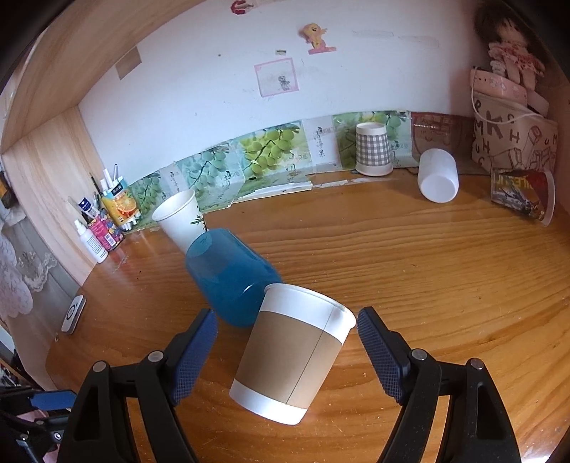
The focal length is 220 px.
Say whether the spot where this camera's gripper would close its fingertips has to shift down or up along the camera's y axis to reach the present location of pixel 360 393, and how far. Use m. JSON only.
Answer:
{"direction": "down", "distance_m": 0.069}

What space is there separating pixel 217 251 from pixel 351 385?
0.547 ft

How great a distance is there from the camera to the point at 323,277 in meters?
0.223

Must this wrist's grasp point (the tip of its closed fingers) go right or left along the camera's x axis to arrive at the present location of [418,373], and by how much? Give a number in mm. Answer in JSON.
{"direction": "right", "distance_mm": 46}

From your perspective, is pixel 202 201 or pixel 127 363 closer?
pixel 127 363

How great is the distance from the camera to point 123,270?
1.155 ft

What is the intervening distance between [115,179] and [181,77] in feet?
1.111

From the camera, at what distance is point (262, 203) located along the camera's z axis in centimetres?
37.1

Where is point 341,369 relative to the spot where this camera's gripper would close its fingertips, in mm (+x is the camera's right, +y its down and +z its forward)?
(40, 56, 22)

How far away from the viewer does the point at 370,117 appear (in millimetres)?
332

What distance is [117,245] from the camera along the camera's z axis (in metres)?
0.452

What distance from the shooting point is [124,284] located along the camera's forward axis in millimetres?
315

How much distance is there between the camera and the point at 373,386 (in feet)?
0.438

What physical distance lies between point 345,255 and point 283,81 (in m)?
0.331

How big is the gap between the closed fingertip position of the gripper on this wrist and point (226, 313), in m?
0.072

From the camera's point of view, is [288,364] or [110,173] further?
[110,173]

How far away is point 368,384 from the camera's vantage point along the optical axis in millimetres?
136

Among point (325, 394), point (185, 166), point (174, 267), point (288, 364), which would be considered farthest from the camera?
point (185, 166)

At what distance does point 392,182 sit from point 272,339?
31.6 cm

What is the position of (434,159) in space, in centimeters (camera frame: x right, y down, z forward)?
(21.4, -13.5, 24.9)

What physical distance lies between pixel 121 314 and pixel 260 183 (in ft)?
1.158

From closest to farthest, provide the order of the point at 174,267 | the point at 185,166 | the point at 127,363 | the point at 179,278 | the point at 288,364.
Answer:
the point at 288,364 → the point at 127,363 → the point at 179,278 → the point at 174,267 → the point at 185,166

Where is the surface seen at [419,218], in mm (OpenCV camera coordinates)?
(170, -43, 248)

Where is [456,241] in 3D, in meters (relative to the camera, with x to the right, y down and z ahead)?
(0.197, -0.012, 0.204)

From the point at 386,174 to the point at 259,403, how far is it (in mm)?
374

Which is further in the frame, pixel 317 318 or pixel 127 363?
pixel 127 363

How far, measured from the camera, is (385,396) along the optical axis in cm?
12.4
